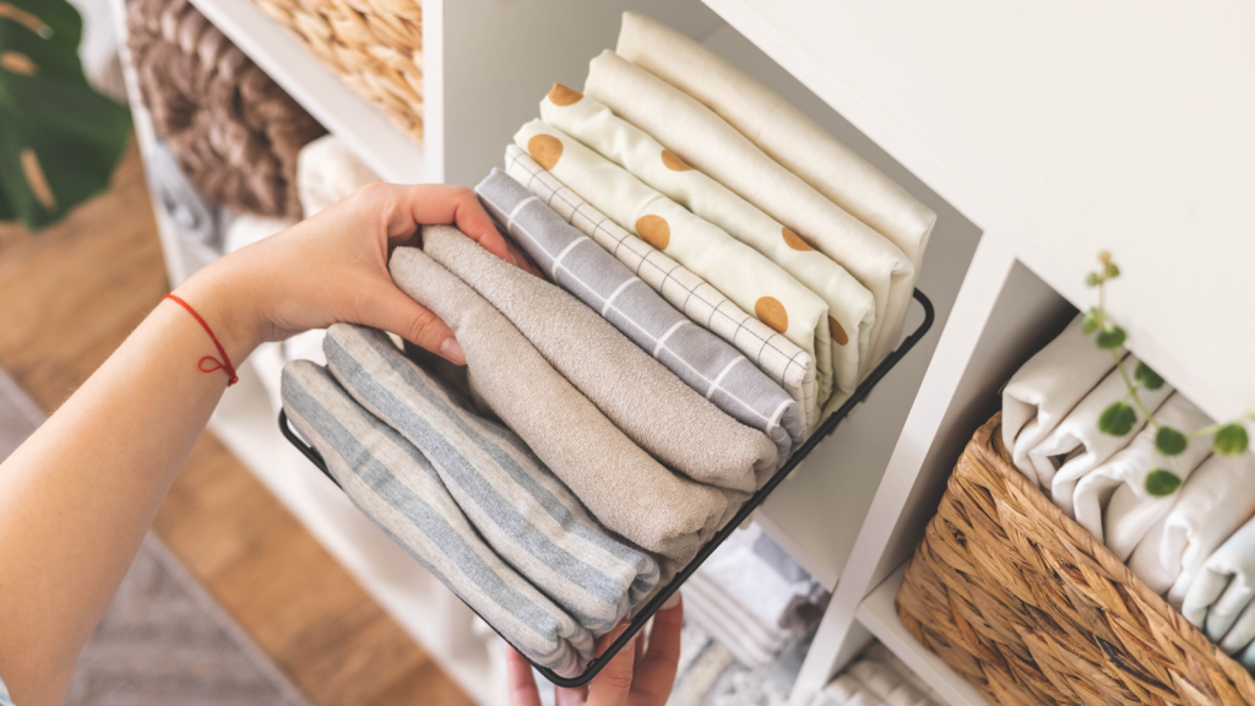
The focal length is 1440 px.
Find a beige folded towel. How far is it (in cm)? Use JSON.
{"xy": [566, 424], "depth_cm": 71.4}
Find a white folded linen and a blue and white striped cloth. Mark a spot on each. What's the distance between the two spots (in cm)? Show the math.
White folded linen: pixel (761, 185), depth ~ 77.2 cm
Blue and white striped cloth: pixel (495, 483), depth ~ 71.8 cm
Offset in the image plane ~ 20.7 cm
Depth offset = 77.2 - 71.8 = 5.4 cm
Total distance = sqrt(offset in the image plane**2 + depth offset**2) = sqrt(20.7**2 + 5.4**2) = 21.4 cm
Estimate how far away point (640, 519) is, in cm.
69.6
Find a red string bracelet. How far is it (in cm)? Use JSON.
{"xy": [218, 346], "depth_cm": 82.8}
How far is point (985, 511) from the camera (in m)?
0.761
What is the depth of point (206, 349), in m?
0.827
